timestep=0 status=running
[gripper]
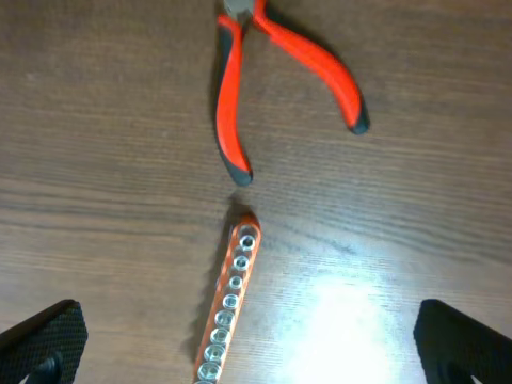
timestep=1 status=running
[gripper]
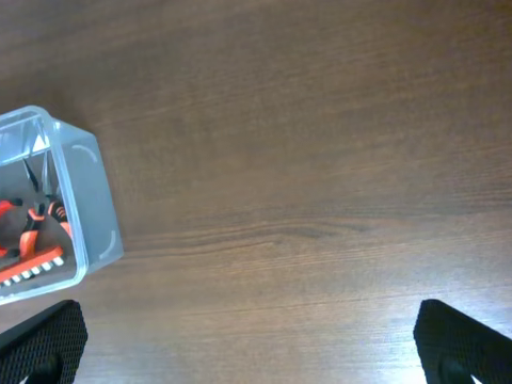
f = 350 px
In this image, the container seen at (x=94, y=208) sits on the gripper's left.
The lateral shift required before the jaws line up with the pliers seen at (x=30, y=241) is 0.278 m to the left.
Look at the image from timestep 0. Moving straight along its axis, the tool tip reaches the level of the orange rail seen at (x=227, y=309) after 0.084 m.
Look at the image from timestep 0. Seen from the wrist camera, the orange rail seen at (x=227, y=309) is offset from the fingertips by 0.011 m to the left.
